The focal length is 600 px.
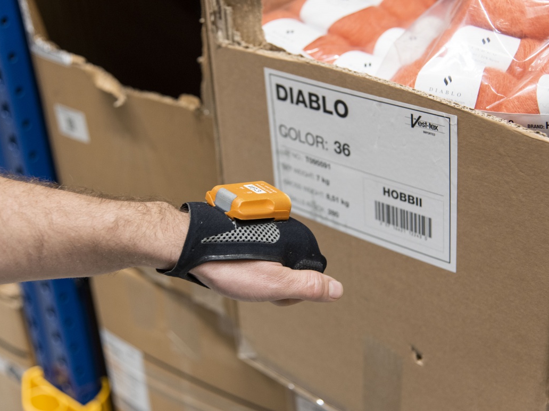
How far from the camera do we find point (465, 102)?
477 millimetres

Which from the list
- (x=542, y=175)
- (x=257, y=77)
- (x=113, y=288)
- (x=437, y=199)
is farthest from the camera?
(x=113, y=288)

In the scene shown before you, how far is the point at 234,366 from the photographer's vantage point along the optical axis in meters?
0.87

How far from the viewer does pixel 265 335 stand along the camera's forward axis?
74cm

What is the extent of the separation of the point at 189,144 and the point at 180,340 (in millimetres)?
349

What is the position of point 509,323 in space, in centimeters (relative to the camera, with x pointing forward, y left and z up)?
(49, -19, -10)

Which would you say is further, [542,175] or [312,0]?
[312,0]

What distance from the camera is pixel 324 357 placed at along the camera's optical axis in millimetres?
679

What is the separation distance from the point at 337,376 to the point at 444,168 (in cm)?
30

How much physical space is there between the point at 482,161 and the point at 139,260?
0.98 feet

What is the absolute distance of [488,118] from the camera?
1.42 feet

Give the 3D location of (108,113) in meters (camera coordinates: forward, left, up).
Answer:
(0.81, 0.23, 0.13)

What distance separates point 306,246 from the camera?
20.2 inches

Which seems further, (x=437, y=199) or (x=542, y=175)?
(x=437, y=199)

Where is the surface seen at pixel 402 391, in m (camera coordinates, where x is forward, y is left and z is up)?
(0.61, -0.13, -0.19)

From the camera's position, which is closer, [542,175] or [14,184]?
[542,175]

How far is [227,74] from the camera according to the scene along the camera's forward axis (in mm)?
621

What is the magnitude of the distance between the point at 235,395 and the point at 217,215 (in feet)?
1.59

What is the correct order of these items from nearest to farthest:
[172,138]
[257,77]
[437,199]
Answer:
[437,199] < [257,77] < [172,138]

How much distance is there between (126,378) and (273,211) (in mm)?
731

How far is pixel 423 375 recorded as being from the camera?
578 mm

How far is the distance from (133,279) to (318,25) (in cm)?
53

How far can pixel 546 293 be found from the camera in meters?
0.46
